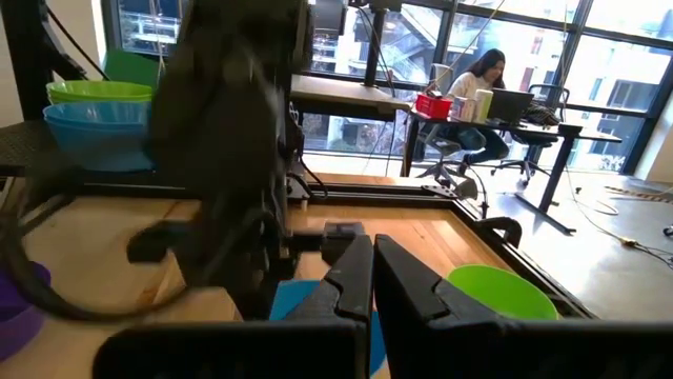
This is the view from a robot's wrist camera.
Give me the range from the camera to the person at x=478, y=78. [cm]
roughly 259.7 cm
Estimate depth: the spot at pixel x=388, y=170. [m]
roughly 3.308 m
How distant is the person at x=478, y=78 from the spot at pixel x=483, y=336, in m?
roughly 2.890 m
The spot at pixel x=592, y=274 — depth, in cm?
roughly 225.1 cm
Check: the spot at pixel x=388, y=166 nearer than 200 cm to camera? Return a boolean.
false
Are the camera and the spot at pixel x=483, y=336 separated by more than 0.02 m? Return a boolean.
true
